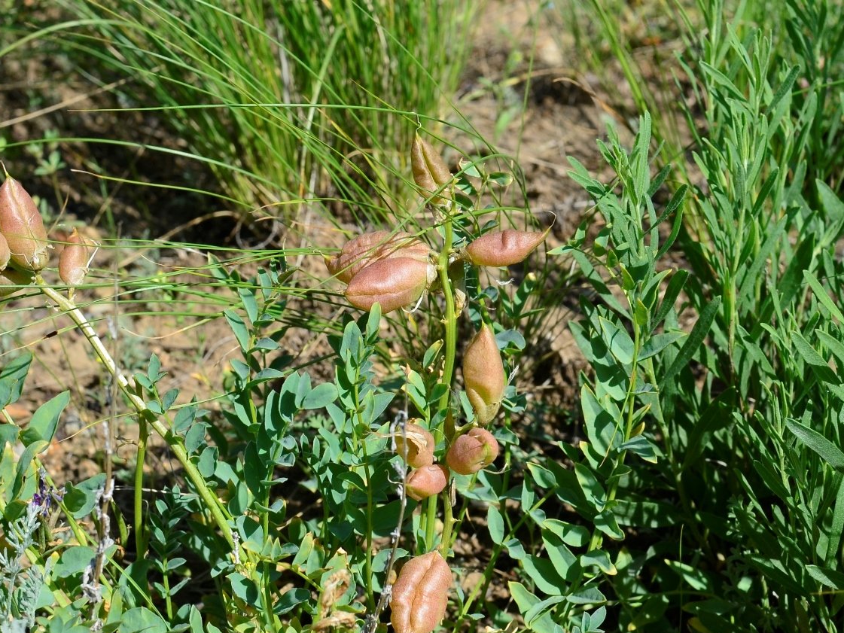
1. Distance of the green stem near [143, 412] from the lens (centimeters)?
43.7 centimeters
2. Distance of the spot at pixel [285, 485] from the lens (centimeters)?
58.0 centimeters
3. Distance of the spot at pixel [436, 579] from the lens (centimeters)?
41.9 centimeters
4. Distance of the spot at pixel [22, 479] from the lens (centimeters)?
44.1 centimeters
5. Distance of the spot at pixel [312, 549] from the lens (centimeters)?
46.8 centimeters
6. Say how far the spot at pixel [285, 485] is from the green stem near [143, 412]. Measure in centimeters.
14.9 centimeters
